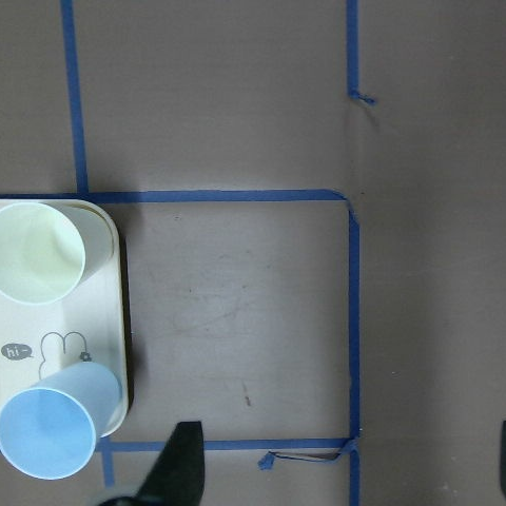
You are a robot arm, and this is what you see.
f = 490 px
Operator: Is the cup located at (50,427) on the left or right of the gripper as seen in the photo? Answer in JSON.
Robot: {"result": "left"}
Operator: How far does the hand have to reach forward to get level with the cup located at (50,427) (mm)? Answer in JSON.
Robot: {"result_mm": 253}
